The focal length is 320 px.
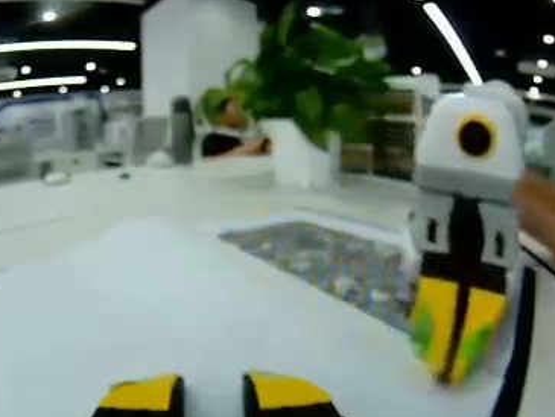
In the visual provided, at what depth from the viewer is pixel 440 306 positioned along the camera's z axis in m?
0.13

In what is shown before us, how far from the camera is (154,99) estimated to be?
3.37m

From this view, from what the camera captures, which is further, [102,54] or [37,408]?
[102,54]

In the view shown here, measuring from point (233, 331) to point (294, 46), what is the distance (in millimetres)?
555

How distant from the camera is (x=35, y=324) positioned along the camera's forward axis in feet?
0.47

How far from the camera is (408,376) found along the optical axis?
4.95 inches

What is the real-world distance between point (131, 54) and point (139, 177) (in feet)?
16.79

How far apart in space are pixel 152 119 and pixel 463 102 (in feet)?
9.38

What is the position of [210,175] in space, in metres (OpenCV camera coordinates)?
(-0.162, -0.080, 0.779)

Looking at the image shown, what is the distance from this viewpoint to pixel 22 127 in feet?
12.27

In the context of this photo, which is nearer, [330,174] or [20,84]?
[330,174]

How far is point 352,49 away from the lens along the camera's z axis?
0.55m

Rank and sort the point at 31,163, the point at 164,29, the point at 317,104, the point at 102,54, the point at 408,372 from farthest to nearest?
the point at 102,54
the point at 164,29
the point at 31,163
the point at 317,104
the point at 408,372

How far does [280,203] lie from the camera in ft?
1.56

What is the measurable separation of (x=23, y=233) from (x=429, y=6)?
427.6 cm

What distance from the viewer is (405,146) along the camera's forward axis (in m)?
0.65

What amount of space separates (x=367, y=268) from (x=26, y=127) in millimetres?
5405

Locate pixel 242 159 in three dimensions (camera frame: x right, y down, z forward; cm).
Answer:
(-12.6, -18.3, 119.0)

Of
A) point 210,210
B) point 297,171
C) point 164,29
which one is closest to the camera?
point 210,210

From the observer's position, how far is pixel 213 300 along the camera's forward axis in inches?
7.54

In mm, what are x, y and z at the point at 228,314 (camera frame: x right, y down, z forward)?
(-27, 61, 178)

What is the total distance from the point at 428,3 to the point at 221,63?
2626 mm

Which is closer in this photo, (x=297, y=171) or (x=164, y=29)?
(x=297, y=171)
